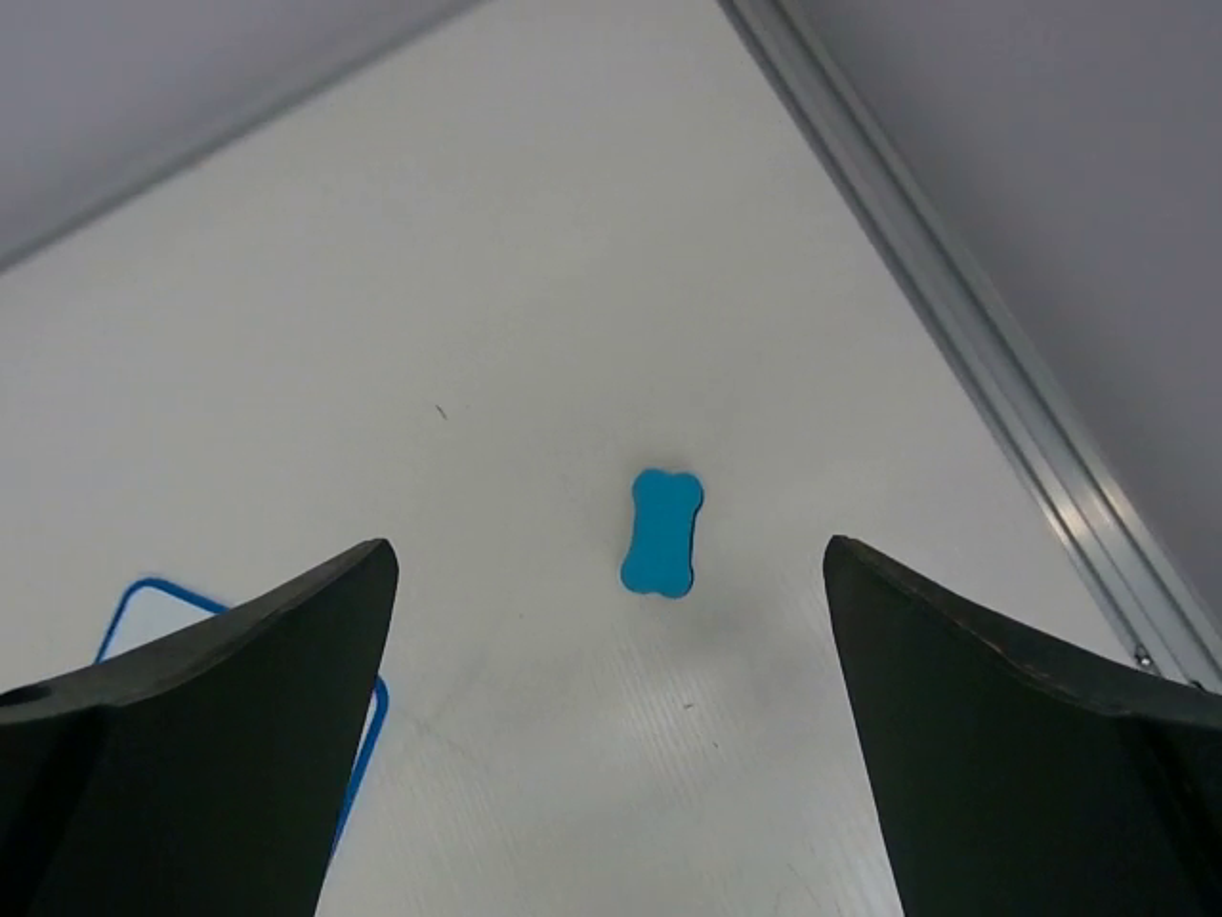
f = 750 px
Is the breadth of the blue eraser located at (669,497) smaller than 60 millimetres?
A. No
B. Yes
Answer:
B
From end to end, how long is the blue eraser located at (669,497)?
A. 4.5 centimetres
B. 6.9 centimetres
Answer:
B
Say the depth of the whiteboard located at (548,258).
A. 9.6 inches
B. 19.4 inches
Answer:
B
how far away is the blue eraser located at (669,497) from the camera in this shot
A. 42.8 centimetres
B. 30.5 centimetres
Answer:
A
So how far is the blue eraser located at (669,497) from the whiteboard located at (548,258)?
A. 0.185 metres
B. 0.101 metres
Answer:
A
